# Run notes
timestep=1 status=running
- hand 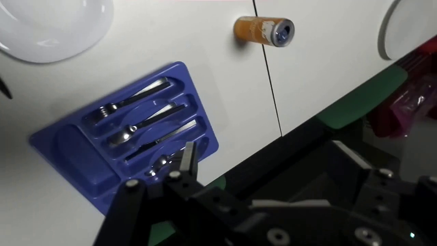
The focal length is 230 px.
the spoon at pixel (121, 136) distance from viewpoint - 55.5 centimeters
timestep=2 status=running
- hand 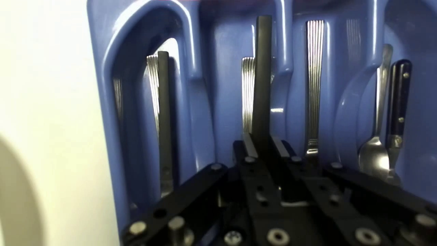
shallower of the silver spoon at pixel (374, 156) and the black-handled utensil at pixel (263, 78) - the black-handled utensil
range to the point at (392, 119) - 21.5 centimeters
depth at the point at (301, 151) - 22.3 centimeters
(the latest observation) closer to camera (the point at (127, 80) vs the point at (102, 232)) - the point at (127, 80)
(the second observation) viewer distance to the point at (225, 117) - 21.8 centimeters
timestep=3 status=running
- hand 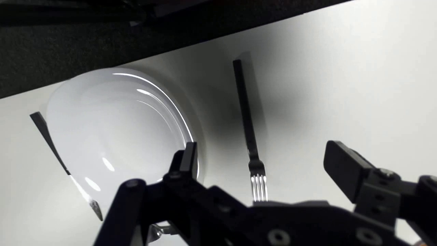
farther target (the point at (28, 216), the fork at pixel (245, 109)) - the point at (28, 216)
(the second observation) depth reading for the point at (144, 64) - 20.5 centimeters
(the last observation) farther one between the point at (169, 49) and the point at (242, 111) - the point at (169, 49)
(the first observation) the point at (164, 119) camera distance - 59.6 centimeters
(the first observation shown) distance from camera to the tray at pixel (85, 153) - 54.6 centimeters
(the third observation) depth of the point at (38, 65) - 118.2 centimeters
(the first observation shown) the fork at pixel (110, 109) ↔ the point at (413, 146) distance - 269.1 centimeters
